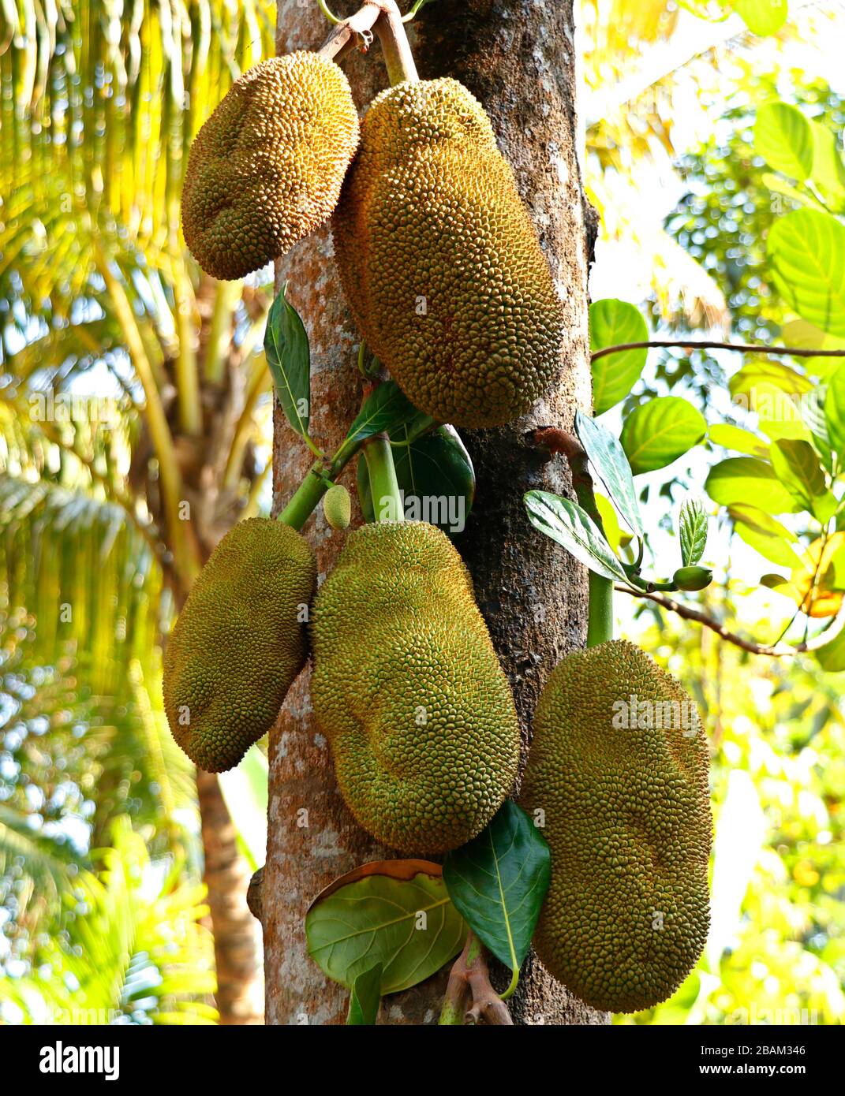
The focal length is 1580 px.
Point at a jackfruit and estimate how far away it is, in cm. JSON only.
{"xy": [619, 828], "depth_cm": 155.3}
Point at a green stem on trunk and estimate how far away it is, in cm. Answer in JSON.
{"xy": [590, 506], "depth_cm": 184.0}
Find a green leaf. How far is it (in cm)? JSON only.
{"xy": [502, 882], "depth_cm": 155.5}
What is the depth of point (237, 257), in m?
1.568
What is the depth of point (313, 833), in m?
1.733
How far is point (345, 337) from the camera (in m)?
1.891
